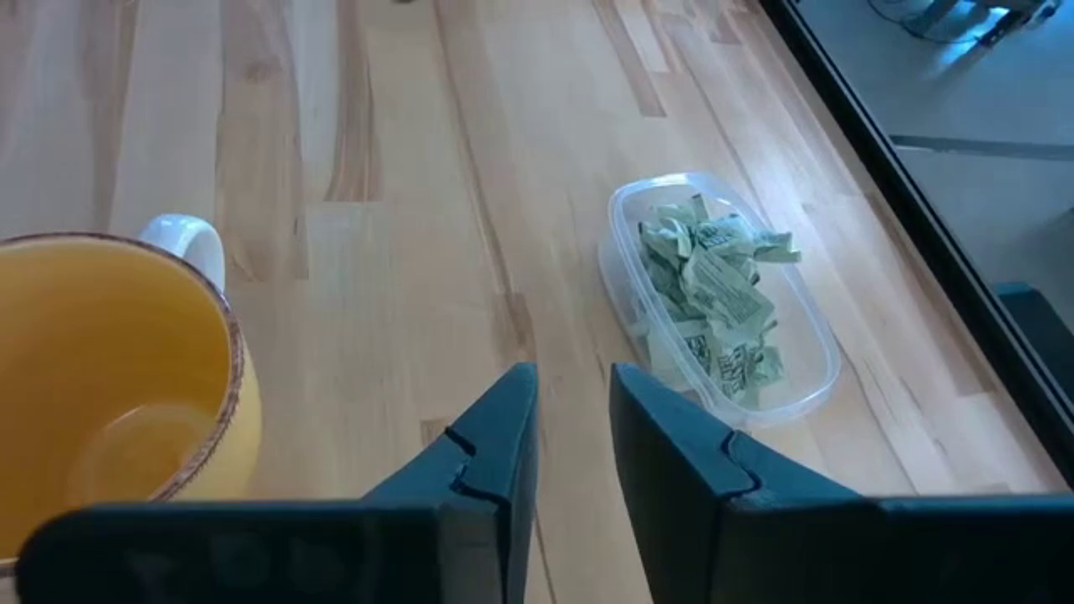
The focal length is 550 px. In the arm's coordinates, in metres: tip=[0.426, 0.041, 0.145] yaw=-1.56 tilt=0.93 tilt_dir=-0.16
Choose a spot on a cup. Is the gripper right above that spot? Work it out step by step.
Cup: pixel (131, 401)
Spot straight below the gripper: (475, 524)
Error right in the picture ≈ -0.138 m
Error up in the picture ≈ 0.033 m
Picture right, in the arm's axes = (cos(yaw), sin(yaw)) = (cos(-1.56), sin(-1.56)) = (0.011, -1.000)
Picture up, in the arm's axes = (-sin(yaw), cos(yaw)) = (1.000, 0.011)
Move = error right × picture right + error up × picture up = -0.138 × (0.011, -1.000) + 0.033 × (1.000, 0.011) = (0.031, 0.138) m
Goal = tip + move = (0.426, 0.041) + (0.031, 0.138) = (0.457, 0.179) m
Distance to move = √(0.031² + 0.138²) = 0.141 m
Lined up (within 0.02 m)? 0.141 ≥ 0.02, so no
